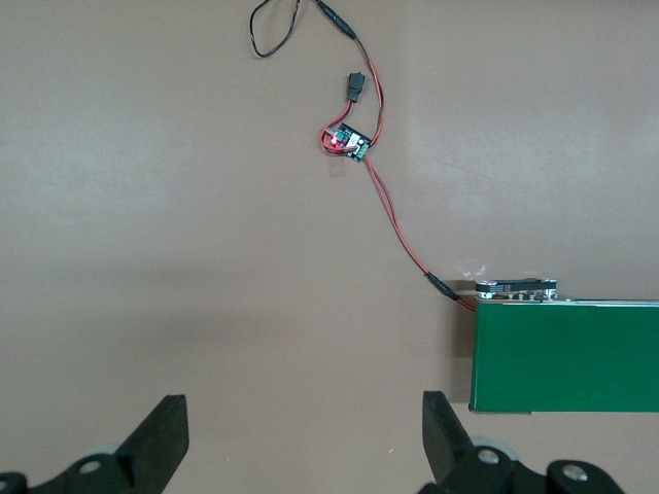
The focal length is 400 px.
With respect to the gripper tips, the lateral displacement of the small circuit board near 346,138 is 2.9 centimeters to the right.
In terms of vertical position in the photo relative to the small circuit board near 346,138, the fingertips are further down.
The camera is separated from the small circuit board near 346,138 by 55.2 centimeters.
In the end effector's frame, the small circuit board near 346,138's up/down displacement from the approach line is 18.4 centimeters up.
